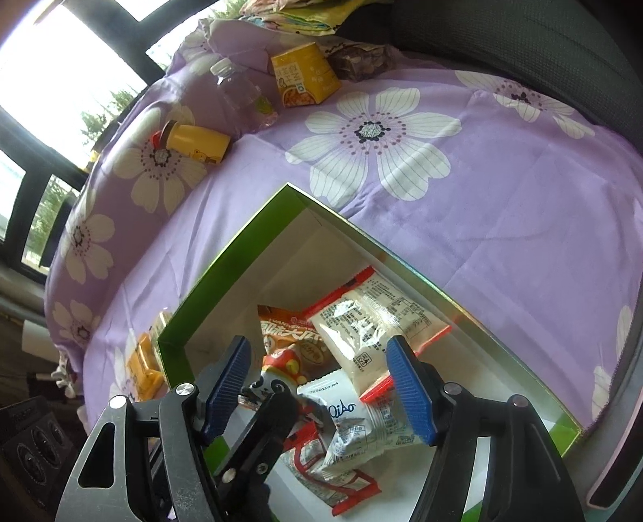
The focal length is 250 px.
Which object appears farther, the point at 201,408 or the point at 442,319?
the point at 442,319

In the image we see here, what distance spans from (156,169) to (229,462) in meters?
0.555

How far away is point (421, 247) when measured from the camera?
0.700 feet

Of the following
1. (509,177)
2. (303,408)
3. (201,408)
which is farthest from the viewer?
(509,177)

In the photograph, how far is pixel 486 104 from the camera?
0.244m

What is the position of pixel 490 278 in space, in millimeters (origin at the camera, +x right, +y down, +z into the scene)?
(143, 12, 176)

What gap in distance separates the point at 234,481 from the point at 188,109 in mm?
567

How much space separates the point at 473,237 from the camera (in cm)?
19.7

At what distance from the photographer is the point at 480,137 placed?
24.0 centimetres

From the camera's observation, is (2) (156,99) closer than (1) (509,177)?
No

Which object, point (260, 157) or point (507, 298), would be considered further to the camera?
point (260, 157)

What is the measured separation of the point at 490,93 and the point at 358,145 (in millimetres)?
225

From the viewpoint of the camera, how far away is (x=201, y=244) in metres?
0.340

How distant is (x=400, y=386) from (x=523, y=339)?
5.42 inches

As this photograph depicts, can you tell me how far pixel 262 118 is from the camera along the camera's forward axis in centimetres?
41.3

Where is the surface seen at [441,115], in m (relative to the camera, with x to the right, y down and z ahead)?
(0.167, -0.205, 0.277)

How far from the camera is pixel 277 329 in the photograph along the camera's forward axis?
0.191 meters

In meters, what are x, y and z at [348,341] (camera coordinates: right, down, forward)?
(0.018, 0.053, 0.159)

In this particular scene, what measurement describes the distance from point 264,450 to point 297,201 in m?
0.195

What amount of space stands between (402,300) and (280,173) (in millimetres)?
247

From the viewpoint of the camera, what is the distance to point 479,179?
220mm

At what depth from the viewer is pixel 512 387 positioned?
12.6 centimetres

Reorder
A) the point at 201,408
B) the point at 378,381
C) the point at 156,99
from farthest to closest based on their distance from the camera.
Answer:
the point at 156,99 > the point at 378,381 > the point at 201,408
